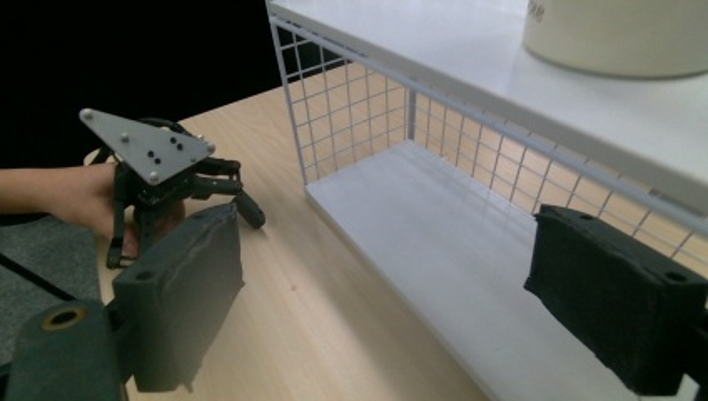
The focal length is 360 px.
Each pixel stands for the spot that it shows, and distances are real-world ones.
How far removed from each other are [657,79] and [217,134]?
0.524 meters

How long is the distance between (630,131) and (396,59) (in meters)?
0.106

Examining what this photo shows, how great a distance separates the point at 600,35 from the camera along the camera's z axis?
13.4 centimetres

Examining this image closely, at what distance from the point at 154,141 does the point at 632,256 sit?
29.9 cm

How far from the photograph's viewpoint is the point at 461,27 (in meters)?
0.201

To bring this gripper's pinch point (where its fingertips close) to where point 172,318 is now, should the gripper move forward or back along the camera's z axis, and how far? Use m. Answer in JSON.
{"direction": "back", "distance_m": 0.045}

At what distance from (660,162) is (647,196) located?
12mm

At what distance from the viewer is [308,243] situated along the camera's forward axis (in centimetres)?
36.5

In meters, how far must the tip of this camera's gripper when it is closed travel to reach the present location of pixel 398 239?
0.231

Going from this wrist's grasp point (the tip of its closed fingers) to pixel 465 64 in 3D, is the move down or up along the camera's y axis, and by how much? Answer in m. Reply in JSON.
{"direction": "up", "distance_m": 0.067}

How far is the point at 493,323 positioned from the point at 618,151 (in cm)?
19.6

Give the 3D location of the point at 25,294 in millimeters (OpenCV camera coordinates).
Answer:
(-1108, 321, 1220)

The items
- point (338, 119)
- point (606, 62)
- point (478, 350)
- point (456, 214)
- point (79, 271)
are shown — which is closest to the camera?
point (606, 62)

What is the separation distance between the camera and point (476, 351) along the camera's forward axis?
0.256 m

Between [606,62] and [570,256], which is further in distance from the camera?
[606,62]

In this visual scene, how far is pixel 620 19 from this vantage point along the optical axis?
127mm

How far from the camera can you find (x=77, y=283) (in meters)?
1.246

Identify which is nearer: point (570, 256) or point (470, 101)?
point (570, 256)

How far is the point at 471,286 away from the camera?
295 millimetres

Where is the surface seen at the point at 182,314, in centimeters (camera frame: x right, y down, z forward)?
(-3.3, 2.3, 7.1)

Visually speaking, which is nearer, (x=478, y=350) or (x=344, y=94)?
(x=478, y=350)

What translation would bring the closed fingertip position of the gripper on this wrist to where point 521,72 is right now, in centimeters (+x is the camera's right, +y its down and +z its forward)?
(6.1, -6.0, 3.8)

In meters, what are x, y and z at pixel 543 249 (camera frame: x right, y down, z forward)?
(0.048, 0.013, 0.091)

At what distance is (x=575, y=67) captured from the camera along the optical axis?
0.481 ft

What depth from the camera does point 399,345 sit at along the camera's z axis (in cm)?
27.7

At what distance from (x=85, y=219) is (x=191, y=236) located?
319 millimetres

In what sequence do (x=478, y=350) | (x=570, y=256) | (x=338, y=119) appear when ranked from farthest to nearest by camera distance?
(x=338, y=119)
(x=478, y=350)
(x=570, y=256)
